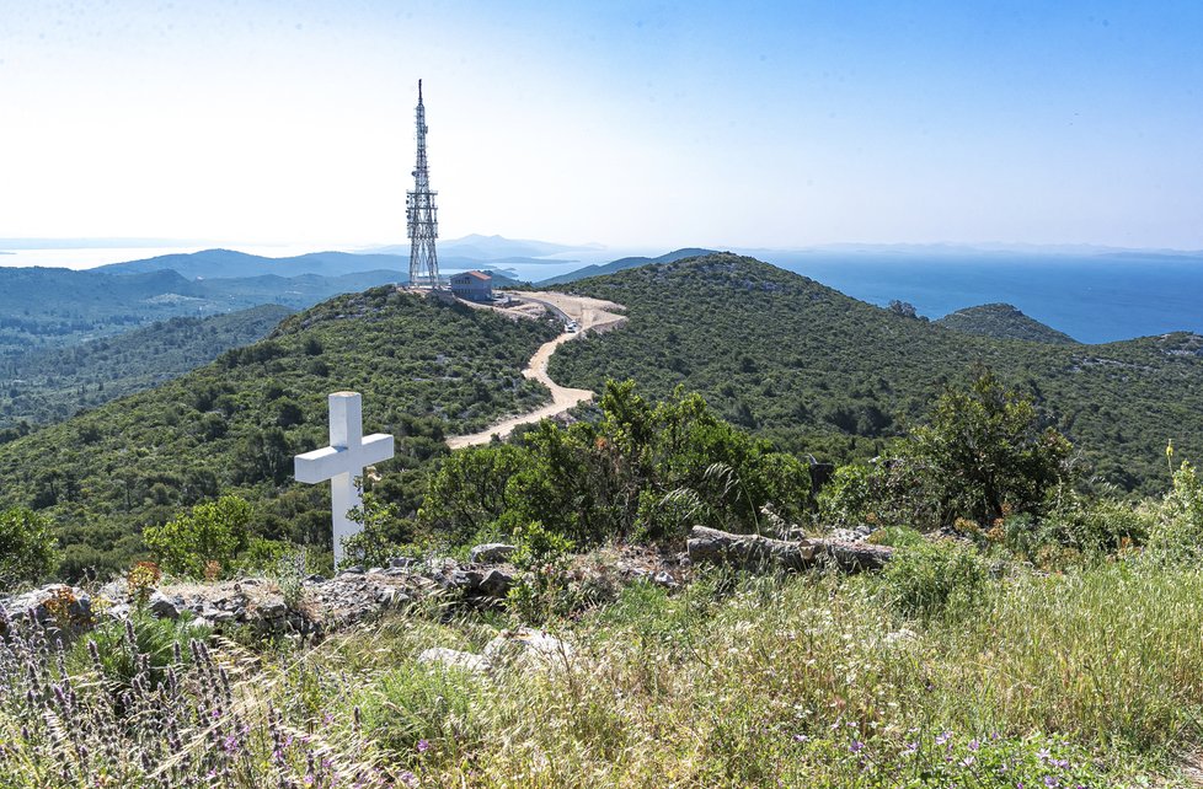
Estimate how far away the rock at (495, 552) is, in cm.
505.5
